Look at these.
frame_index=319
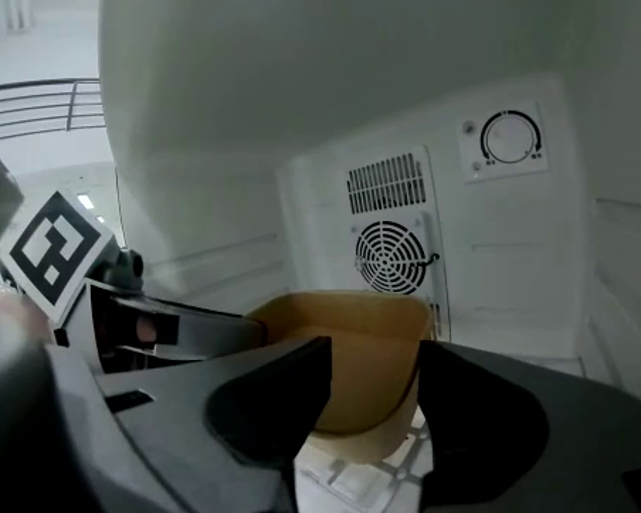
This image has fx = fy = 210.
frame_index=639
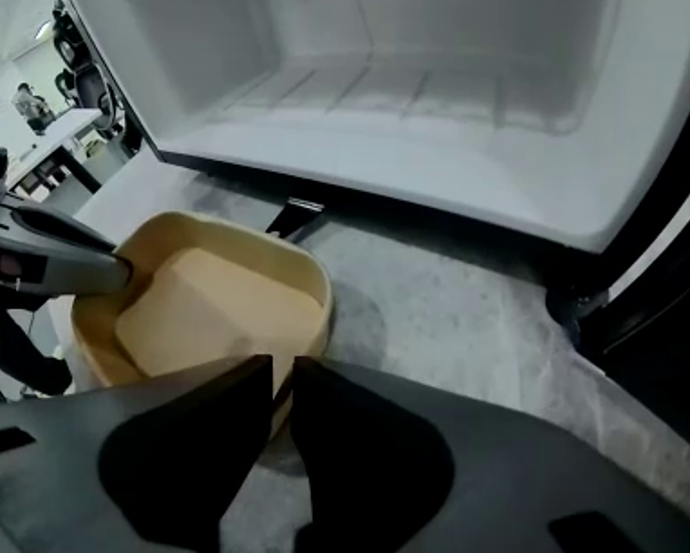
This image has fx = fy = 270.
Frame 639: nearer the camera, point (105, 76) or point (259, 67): point (105, 76)
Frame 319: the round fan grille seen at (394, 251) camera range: 7.5 inches
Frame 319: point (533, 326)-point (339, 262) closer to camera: point (533, 326)
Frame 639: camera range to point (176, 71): 7.7 inches
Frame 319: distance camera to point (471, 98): 4.3 inches
